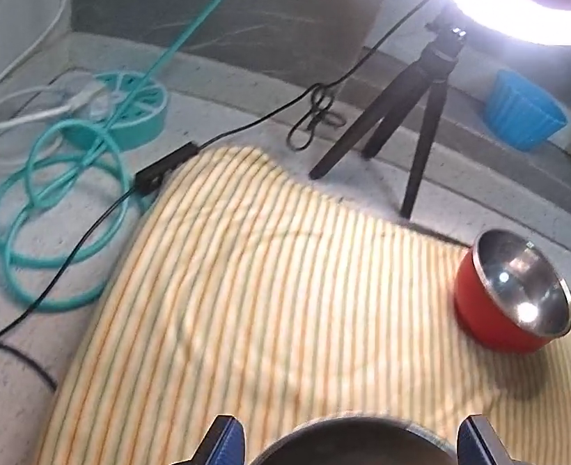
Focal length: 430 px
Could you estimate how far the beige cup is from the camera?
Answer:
Not in view.
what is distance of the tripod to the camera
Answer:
34.5 centimetres.
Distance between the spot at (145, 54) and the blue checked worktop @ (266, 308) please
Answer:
No blue checked worktop in view.
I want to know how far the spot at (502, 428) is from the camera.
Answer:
27.1 centimetres.
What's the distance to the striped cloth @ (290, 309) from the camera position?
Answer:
29.5 centimetres.
